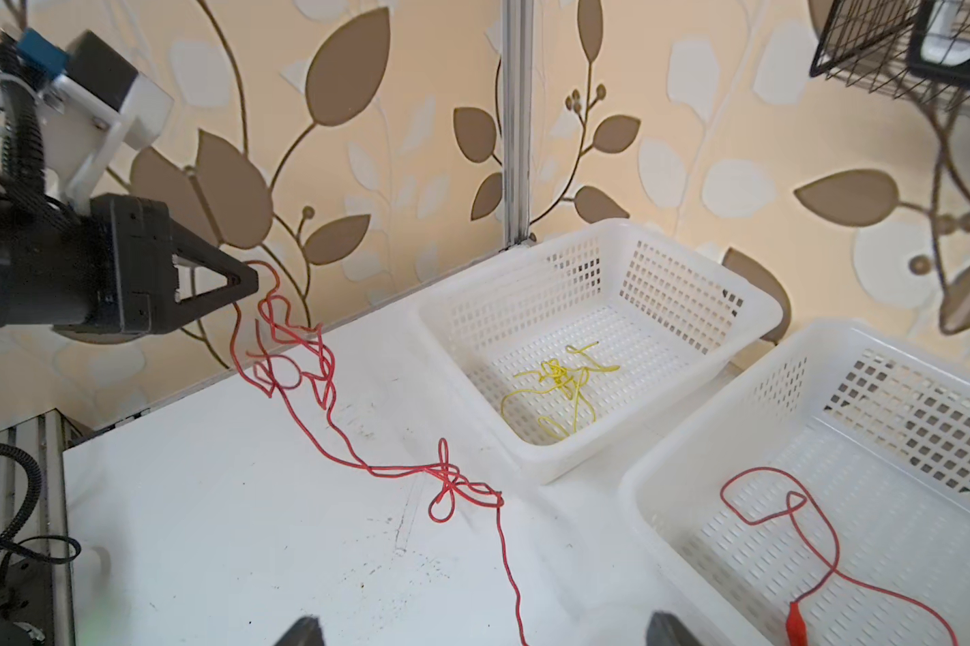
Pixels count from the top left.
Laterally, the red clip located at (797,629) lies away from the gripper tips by 0.248 metres right.
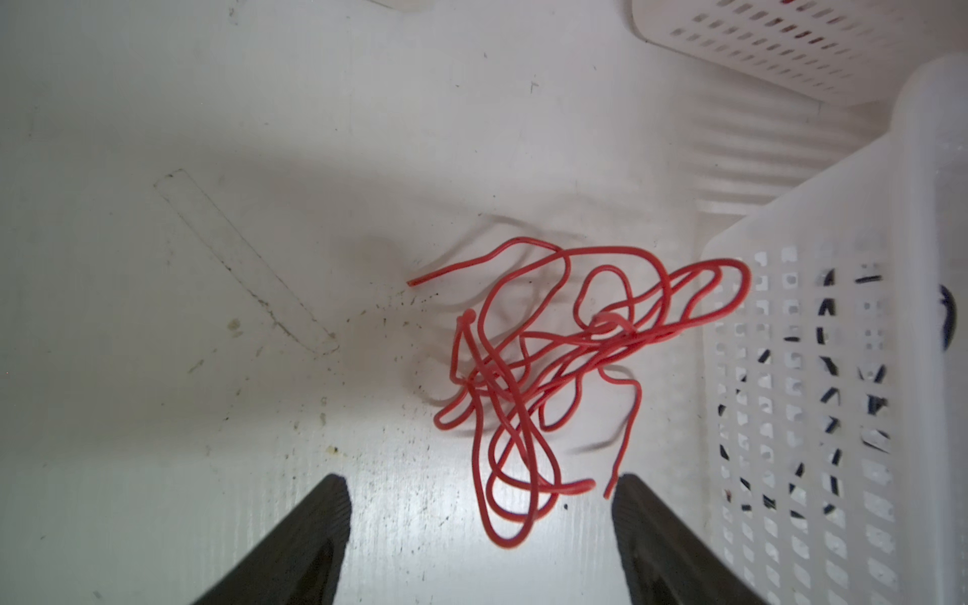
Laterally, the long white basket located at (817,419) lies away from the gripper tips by 0.133 metres right.
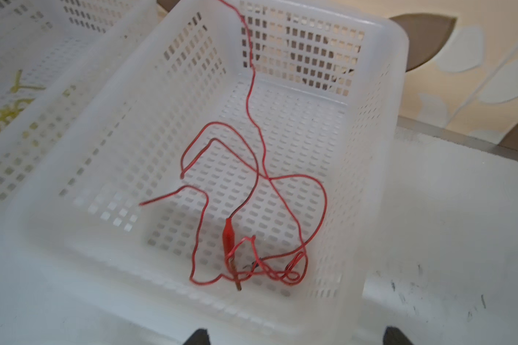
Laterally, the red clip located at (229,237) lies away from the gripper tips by 0.071 metres left.
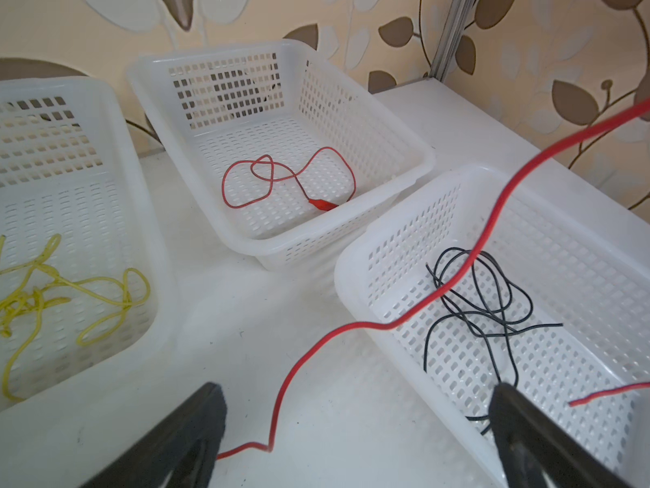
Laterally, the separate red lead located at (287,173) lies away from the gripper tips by 0.104 metres left.
